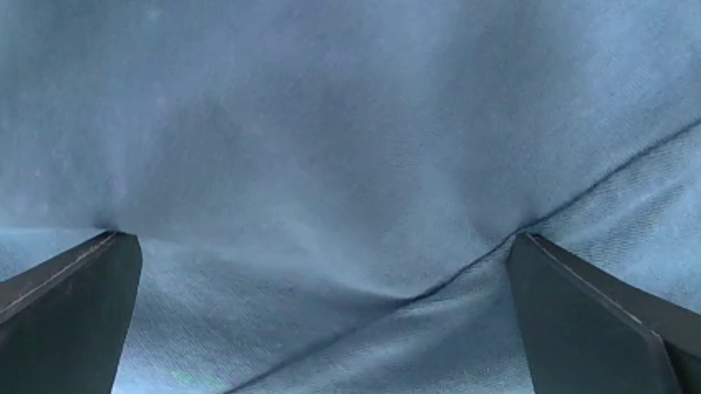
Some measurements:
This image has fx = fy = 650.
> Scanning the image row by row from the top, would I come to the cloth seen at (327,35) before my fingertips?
Yep.
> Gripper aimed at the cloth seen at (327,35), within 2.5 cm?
Nope.
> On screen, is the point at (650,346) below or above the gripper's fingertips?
The point at (650,346) appears below the gripper's fingertips in the camera image.
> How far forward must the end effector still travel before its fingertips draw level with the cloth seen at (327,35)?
2.4 cm along the approach axis.
